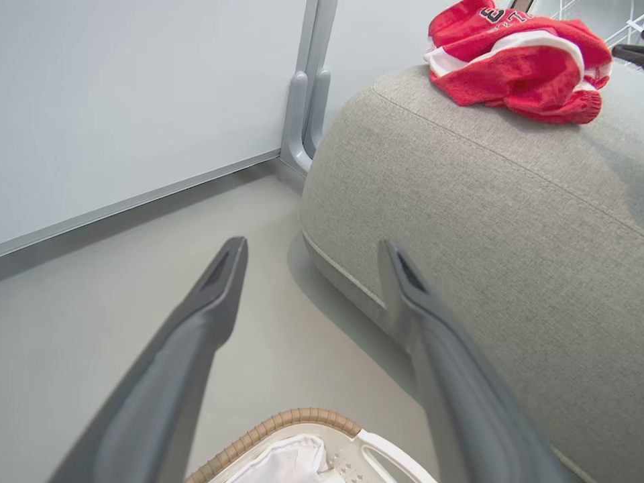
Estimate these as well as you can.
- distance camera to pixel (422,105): 0.329 m
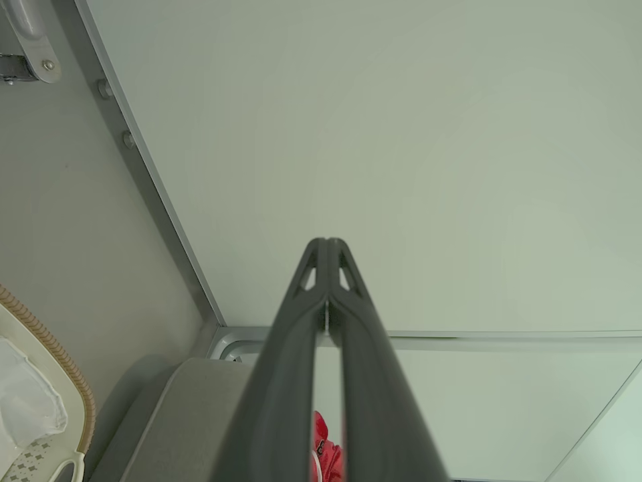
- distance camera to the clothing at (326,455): 0.624 m
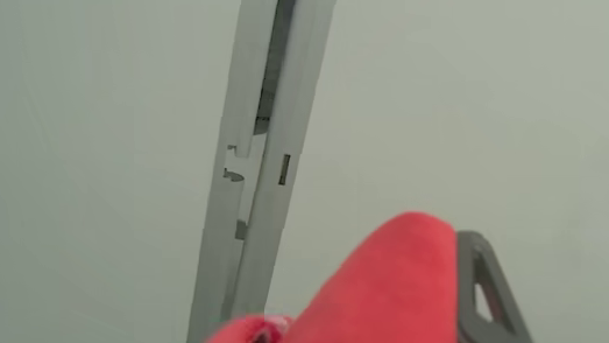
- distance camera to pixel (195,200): 0.617 m
